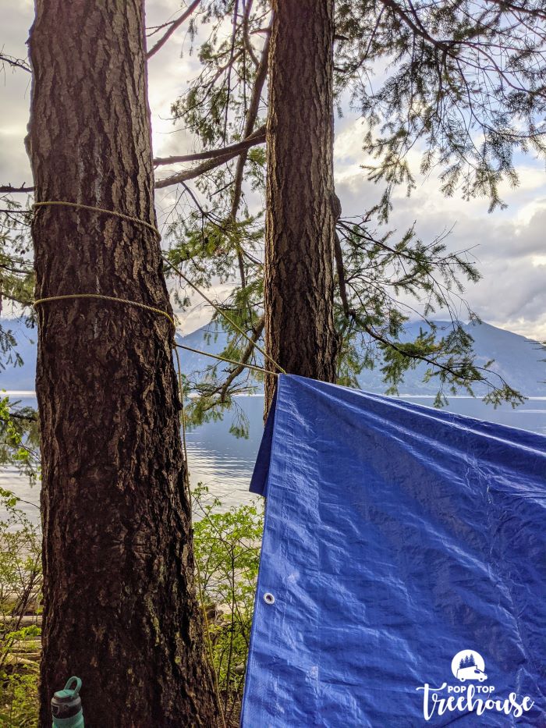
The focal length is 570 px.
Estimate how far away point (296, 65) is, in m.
2.243
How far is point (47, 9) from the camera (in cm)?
131.7
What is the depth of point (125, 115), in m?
1.341
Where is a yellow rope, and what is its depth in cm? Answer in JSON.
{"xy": [185, 449], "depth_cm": 138.0}
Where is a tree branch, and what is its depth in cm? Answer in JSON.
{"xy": [217, 152], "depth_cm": 250.9}
